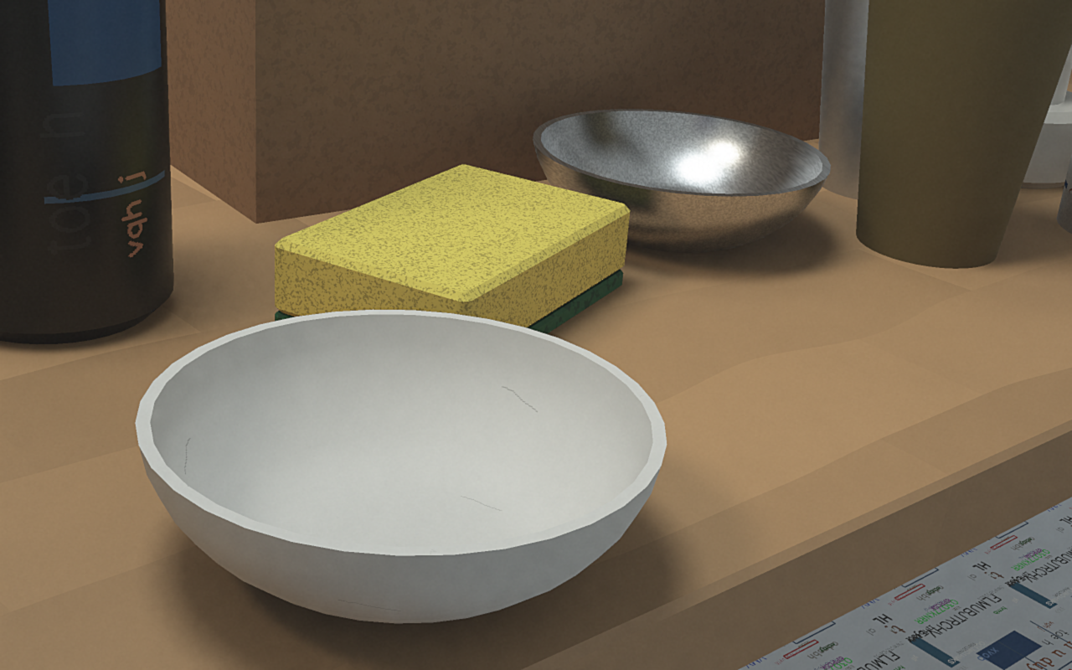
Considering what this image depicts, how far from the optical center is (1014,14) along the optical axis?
476 mm

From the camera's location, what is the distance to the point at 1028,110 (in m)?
0.499

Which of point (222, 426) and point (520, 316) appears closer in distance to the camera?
point (222, 426)

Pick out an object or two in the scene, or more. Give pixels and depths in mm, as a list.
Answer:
- sponge (460, 252): 418 mm

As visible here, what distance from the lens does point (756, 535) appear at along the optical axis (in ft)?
1.117

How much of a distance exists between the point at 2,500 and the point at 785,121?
433mm

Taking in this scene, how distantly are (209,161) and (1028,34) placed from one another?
0.298 metres

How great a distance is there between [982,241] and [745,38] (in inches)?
6.24

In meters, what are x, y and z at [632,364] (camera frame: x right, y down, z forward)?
(0.029, 0.009, 0.425)

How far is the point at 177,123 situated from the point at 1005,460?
0.337 metres

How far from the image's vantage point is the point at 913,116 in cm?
50.3

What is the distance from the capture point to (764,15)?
627mm

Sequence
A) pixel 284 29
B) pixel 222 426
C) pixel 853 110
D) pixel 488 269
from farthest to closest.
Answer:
pixel 853 110
pixel 284 29
pixel 488 269
pixel 222 426

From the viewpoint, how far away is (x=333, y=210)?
0.530 m

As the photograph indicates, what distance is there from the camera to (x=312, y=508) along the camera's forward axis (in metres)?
0.328

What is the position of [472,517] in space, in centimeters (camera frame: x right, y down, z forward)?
(-1.5, 4.3, 33.0)

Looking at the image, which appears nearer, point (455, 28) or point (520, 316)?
point (520, 316)

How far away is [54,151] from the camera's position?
38.0cm
